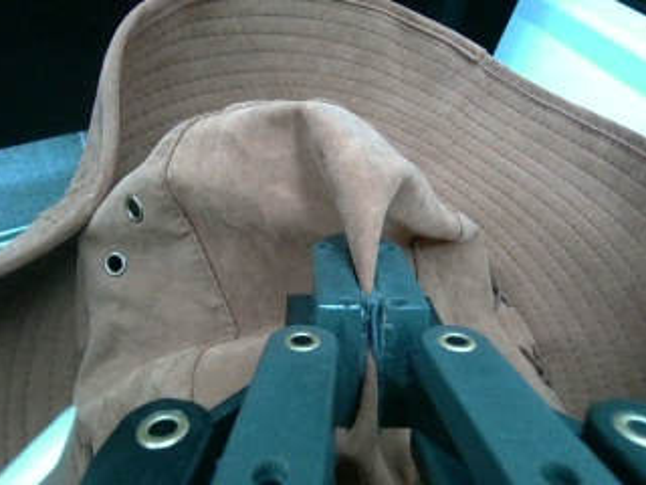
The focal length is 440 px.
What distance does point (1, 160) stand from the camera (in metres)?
1.404

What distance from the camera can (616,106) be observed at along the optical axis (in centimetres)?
127.1

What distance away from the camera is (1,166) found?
138.8cm

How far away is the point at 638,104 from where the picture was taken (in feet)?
4.024
